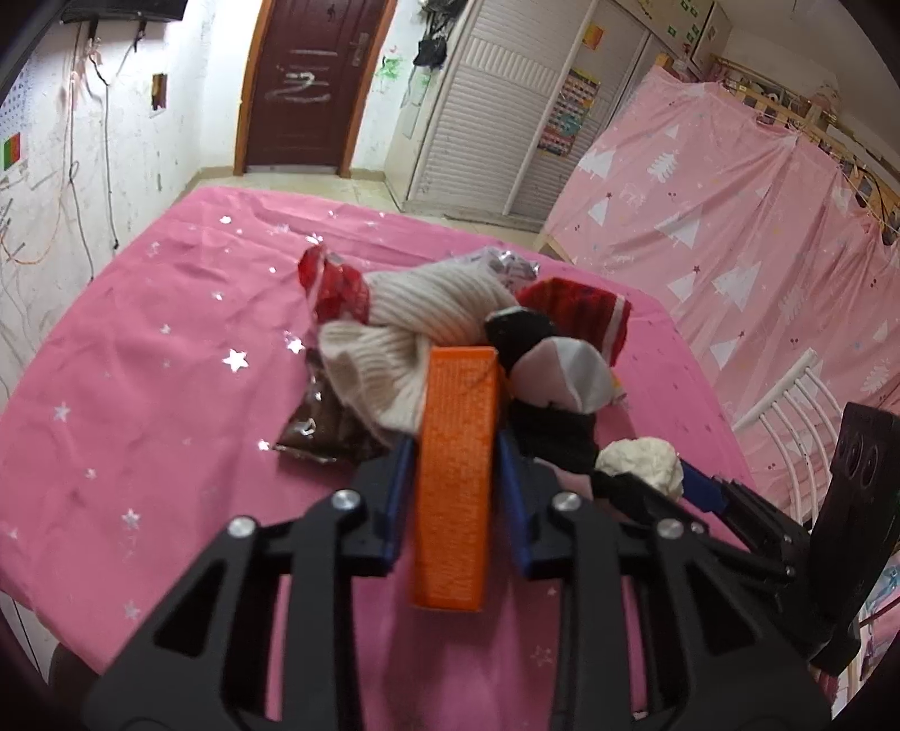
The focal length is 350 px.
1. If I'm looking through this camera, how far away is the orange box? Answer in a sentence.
I'd estimate 11.4cm.
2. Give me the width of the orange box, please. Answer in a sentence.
I'd say 2.3cm.
